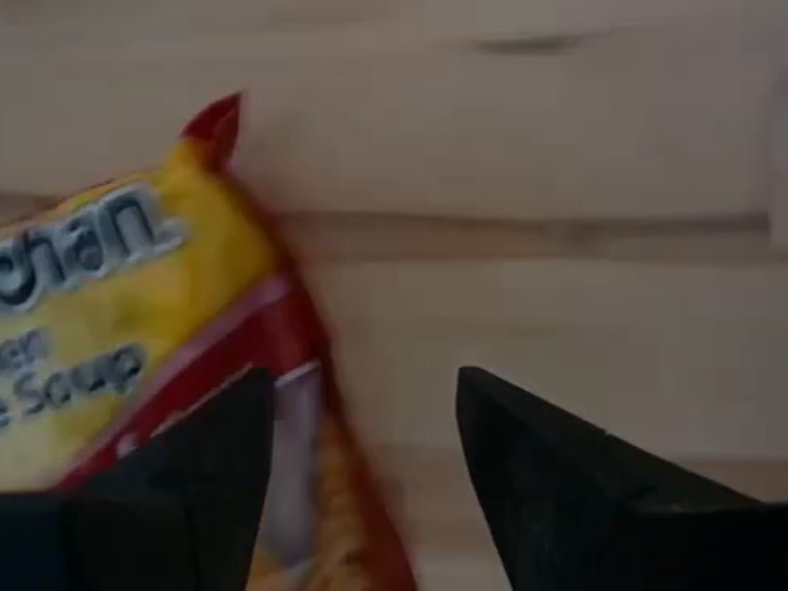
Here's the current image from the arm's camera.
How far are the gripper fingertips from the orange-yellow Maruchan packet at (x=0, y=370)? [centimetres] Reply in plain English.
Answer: Straight-line range from the fingertips to the orange-yellow Maruchan packet at (x=0, y=370): 7.4 centimetres.
